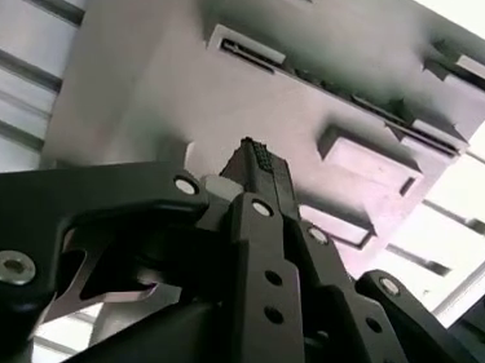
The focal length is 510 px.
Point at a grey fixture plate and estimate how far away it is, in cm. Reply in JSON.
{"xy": [212, 5], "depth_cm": 24.9}
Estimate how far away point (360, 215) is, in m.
0.313
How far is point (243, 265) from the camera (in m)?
0.095
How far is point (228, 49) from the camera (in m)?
0.238
